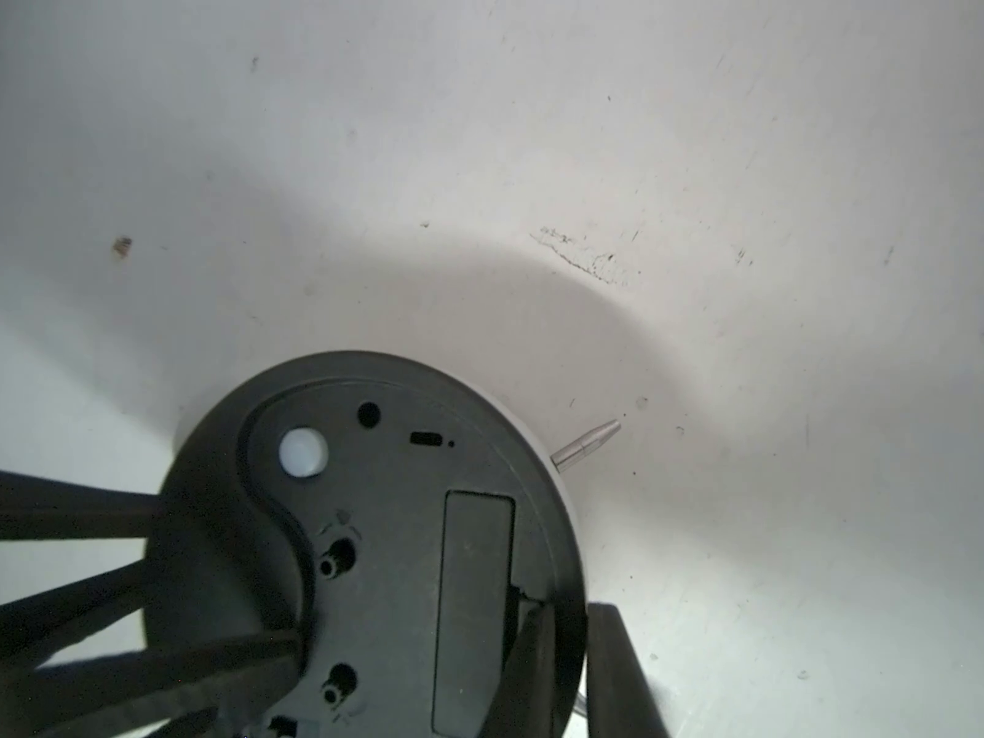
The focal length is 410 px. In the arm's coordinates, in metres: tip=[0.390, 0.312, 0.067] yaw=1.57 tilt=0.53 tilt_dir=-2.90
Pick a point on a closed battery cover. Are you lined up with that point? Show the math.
Closed battery cover: pixel (475, 607)
Going straight down, the gripper lands at: (552, 538)
Gap right in the picture ≈ -0.014 m
Gap up in the picture ≈ 0.000 m
Picture right, in the arm's axes = (cos(yaw), sin(yaw)) = (cos(1.57), sin(1.57)) = (0.001, 1.000)
Picture up, in the arm's axes = (-sin(yaw), cos(yaw)) = (-1.000, 0.001)
Move = gap right × picture right + gap up × picture up = -0.014 × (0.001, 1.000) + 0.000 × (-1.000, 0.001) = (0.000, -0.014) m
New position = tip + move = (0.390, 0.312) + (0.000, -0.014) = (0.390, 0.298) m
Distance to move = √(0.000² + (-0.014)²) = 0.014 m
Lined up (within 0.02 m)? 0.014 < 0.02, so yes
